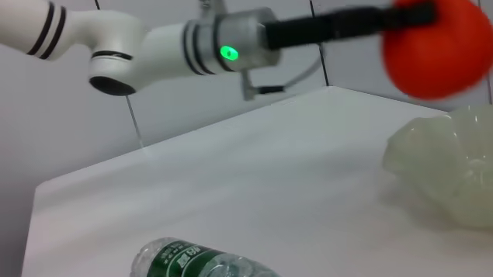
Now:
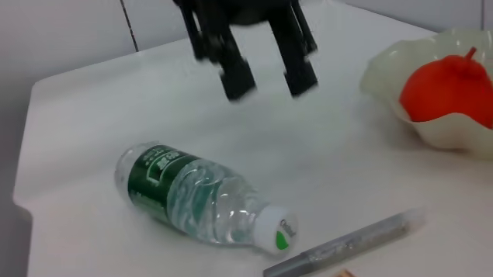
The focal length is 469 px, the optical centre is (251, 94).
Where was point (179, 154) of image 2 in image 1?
[200, 249]
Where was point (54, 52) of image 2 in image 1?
[60, 151]
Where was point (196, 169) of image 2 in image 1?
[219, 265]
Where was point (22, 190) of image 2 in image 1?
out of view
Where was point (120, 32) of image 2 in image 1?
[127, 127]
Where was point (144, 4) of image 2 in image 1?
[151, 98]
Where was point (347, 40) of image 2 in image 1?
[356, 123]
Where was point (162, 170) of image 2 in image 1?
[183, 268]
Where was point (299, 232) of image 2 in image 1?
out of view
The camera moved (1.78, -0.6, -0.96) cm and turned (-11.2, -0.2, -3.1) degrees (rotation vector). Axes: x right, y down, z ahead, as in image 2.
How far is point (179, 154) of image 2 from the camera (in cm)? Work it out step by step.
In image 1: (200, 249)
Lens distortion: small
Without the rotation = (200, 249) rotated by (11.2, 0.2, 3.1) degrees = (198, 150)
Shift in x = 198 − 179 = 19 px
Pixels from centre = 198 − 251 = -53 px
Depth = (focal length × move right − pixels from centre × move ahead) / shift = (469 × 1.78 − (-53) × (-0.96)) / 19 = (834.82 − 50.88) / 19 = 783.94 / 19 = 41.3 cm
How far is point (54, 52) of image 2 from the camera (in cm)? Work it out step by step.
In image 1: (60, 151)
Lens distortion: small
Without the rotation = (60, 151) rotated by (11.2, 0.2, 3.1) degrees = (62, 49)
Shift in x = 62 − 54 = 8 px, too small to triangulate
Depth ≈ 84.9 cm
